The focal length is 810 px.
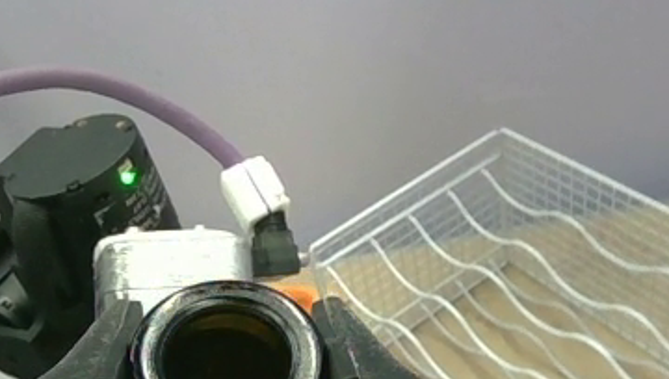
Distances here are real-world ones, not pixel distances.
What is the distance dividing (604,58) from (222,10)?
0.35 meters

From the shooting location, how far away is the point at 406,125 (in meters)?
0.79

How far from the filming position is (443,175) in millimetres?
817

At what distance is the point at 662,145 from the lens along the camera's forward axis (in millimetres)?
833

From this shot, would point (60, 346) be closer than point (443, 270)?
Yes

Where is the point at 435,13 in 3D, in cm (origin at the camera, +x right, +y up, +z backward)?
(8.5, 15.1, -72.4)

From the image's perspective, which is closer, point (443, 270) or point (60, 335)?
point (60, 335)

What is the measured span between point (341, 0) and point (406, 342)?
302 mm

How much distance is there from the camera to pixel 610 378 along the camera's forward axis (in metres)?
0.66

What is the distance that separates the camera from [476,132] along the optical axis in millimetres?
801

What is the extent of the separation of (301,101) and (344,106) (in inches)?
1.60

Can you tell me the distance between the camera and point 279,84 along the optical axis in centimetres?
74.8

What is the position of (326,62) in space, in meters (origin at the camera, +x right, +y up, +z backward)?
(-0.010, 0.114, -0.740)

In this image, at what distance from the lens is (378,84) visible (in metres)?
0.76

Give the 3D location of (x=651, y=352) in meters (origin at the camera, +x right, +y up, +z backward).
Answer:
(0.249, -0.130, -0.669)

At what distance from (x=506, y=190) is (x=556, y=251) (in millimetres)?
81

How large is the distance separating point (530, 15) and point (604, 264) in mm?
231

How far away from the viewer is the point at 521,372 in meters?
0.66

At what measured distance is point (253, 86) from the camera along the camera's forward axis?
0.74 m

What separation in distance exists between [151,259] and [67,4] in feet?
1.74
